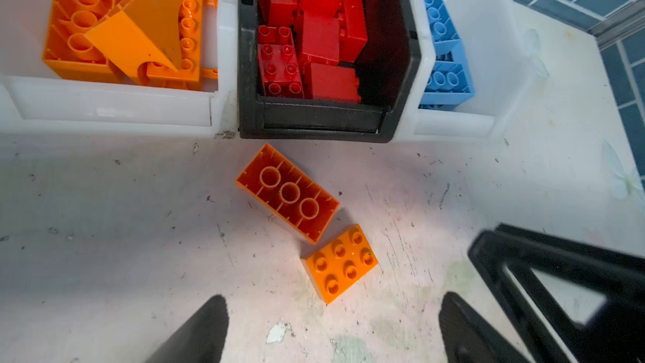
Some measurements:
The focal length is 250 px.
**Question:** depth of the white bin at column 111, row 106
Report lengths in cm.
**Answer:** 14.0cm.

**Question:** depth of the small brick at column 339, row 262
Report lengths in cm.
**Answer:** 17.9cm.

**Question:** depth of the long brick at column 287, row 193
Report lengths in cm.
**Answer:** 17.0cm.

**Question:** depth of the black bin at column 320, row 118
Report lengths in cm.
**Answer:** 18.3cm.

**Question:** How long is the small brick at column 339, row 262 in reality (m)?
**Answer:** 0.049m.

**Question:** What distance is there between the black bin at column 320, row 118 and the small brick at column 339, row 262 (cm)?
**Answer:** 9.8cm.

